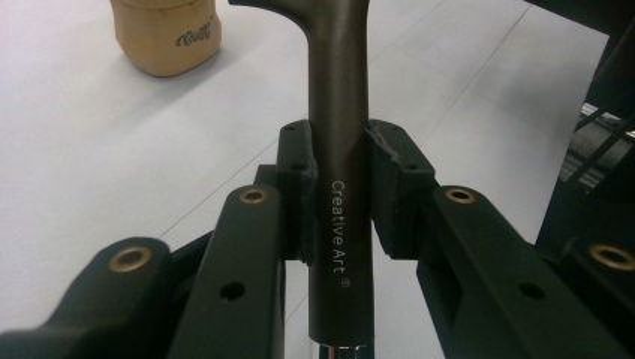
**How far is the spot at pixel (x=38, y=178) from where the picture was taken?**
211 millimeters

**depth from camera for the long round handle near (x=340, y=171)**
93 millimeters

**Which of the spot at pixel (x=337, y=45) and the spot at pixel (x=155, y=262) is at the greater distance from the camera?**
The spot at pixel (x=337, y=45)

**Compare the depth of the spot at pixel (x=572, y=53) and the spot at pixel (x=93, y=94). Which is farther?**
The spot at pixel (x=572, y=53)

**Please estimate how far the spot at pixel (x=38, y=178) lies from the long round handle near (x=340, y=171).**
223 millimeters

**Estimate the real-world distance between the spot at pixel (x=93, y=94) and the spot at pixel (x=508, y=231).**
297 millimeters

